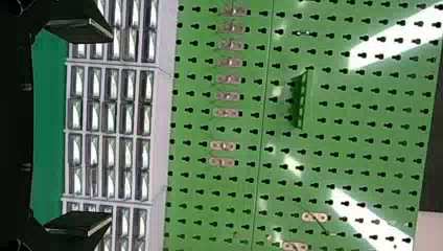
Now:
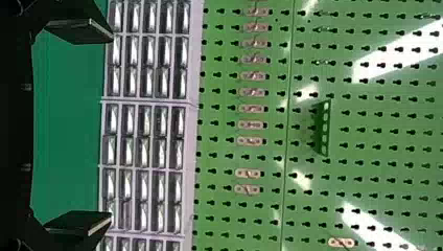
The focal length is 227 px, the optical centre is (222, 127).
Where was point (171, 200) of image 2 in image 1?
[138, 166]
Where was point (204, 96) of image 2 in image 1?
[179, 65]
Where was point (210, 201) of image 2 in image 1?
[184, 173]
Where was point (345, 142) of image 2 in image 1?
[323, 117]
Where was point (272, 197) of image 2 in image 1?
[247, 170]
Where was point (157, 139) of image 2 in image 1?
[124, 104]
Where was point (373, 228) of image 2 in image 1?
[347, 204]
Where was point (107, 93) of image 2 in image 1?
[72, 55]
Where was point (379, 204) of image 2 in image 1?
[354, 180]
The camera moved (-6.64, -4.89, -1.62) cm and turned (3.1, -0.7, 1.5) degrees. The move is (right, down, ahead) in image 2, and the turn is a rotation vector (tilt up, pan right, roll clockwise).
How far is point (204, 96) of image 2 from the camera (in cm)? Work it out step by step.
In image 1: (179, 65)
Lens distortion: small
Without the rotation = (179, 65) rotated by (-3.1, 0.7, -1.5) degrees = (181, 79)
Disparity in x = 181 - 204 = -23 px
Pixels from centre = 181 - 222 = -41 px
Depth = (focal length * move right - pixels from centre * move ahead) / disparity = (227 * (-6.64) - (-41) * (-1.62)) / (-23) = (-1507.28 - 66.42) / (-23) = -1573.7 / (-23) = 68.4 cm
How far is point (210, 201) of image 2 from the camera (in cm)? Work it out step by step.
In image 1: (184, 173)
Lens distortion: small
Without the rotation = (184, 173) rotated by (-3.1, 0.7, -1.5) degrees = (188, 187)
Disparity in x = 188 - 210 = -22 px
Pixels from centre = 188 - 222 = -34 px
Depth = (focal length * move right - pixels from centre * move ahead) / disparity = (227 * (-6.64) - (-34) * (-1.62)) / (-22) = (-1507.28 - 55.08) / (-22) = -1562.36 / (-22) = 71.0 cm
